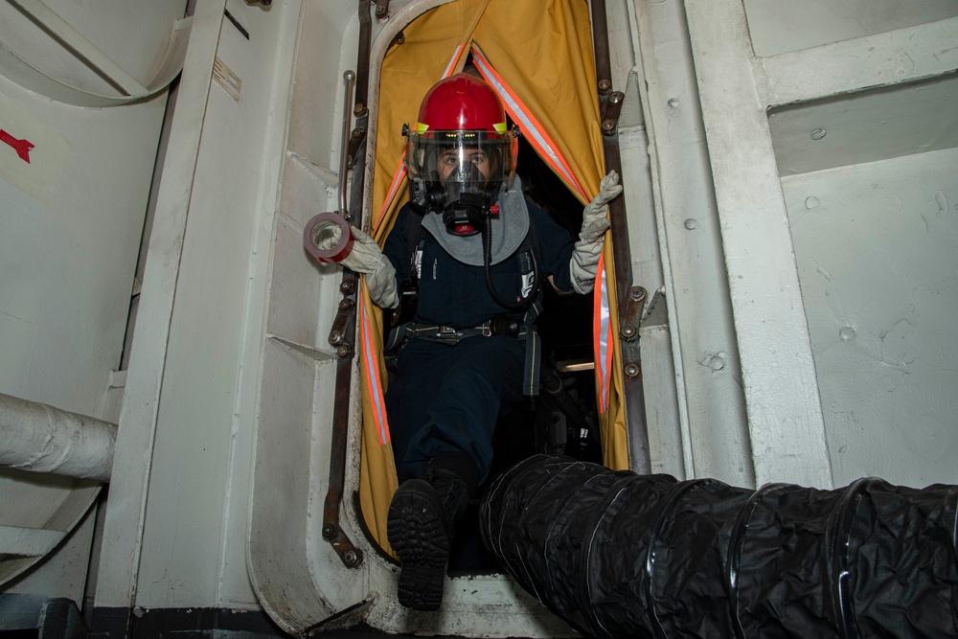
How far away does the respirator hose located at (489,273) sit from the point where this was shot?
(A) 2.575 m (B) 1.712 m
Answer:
B
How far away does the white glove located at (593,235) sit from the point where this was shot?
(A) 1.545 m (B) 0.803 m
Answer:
A
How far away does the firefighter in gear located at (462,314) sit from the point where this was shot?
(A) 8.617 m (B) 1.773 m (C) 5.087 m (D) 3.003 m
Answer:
B
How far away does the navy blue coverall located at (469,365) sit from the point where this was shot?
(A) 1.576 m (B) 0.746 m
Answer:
A
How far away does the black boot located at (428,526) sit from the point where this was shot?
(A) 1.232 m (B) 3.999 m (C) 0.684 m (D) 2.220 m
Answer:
A
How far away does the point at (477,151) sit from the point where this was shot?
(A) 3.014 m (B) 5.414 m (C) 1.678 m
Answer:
C
